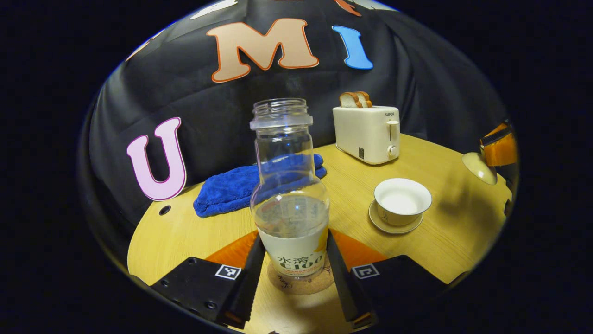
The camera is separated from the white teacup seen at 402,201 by 6 in.
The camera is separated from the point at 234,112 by 16 in.
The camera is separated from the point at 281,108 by 3 in.
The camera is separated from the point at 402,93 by 20 in.
